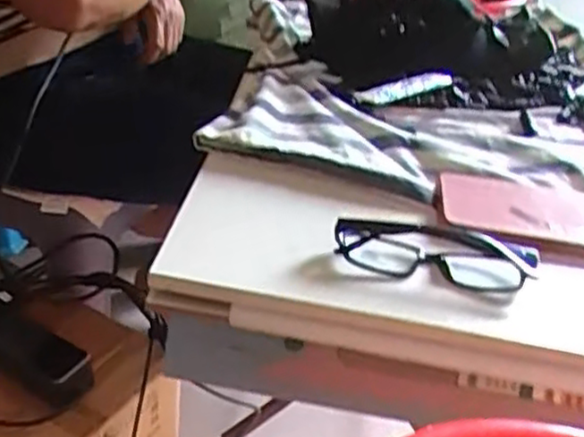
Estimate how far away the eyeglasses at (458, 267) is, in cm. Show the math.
Opposite edges: (333, 235), (537, 269)
Real span ≈ 14.2 cm
Span in pixels = √((537 - 333)² + (269 - 235)²) = 207 px
Focal length ≈ 710 px
Depth = focal length × real span / span in pixels = 710 × 14.2 / 207 = 48.7 cm
